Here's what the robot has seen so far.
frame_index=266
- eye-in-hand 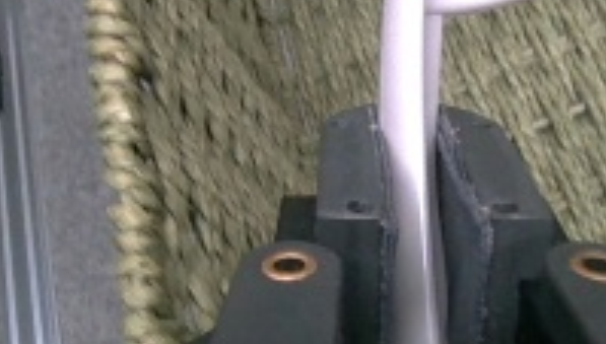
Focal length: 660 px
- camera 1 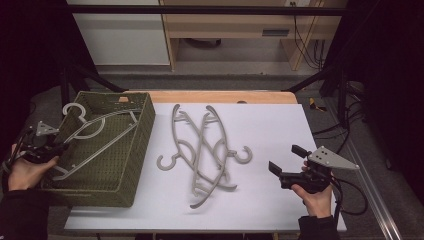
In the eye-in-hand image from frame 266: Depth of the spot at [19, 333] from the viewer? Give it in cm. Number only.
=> 94.0
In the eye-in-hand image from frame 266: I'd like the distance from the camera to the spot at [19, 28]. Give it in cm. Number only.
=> 112.3
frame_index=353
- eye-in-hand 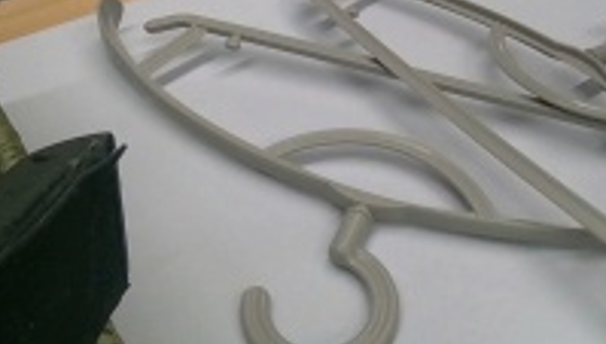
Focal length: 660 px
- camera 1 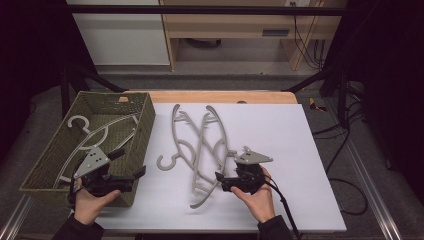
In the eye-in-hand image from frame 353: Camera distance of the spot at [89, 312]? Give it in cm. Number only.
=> 8.8
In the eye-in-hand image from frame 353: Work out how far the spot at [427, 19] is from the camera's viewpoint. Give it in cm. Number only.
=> 43.9
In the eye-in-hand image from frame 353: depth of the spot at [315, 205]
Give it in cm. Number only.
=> 32.2
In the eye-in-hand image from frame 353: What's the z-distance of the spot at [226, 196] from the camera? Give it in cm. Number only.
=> 32.8
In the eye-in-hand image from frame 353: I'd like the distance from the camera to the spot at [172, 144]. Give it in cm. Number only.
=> 35.6
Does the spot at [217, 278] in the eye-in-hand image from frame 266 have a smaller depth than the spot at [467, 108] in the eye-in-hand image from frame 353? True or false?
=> true
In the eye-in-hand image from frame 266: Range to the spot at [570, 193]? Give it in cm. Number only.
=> 19.3
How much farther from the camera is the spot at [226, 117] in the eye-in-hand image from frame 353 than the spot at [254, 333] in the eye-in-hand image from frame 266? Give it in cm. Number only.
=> 30.9
